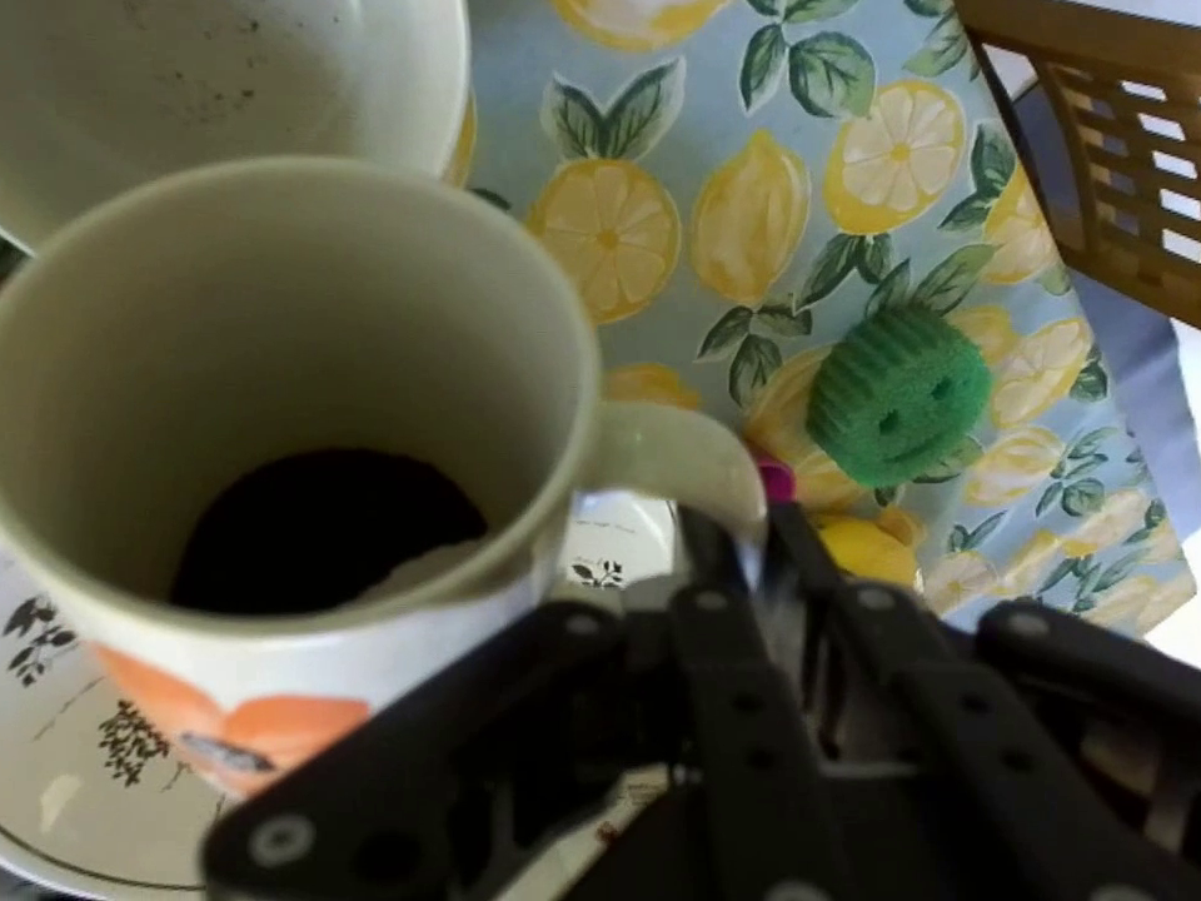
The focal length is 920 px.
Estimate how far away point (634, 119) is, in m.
0.368
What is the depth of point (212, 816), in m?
0.462
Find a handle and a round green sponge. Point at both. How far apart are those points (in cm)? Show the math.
Handle: at (668, 454), depth ≈ 16.3 cm
Round green sponge: at (902, 386), depth ≈ 45.8 cm
Offset across the image ≈ 14.9 cm
Depth offset = 45.8 - 16.3 = 29.5 cm
Total distance = √(offset across the image² + depth offset²) = √(14.9² + 29.5²) = 33.0 cm
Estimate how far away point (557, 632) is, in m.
0.117
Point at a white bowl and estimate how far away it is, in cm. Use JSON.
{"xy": [68, 98], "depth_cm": 27.6}
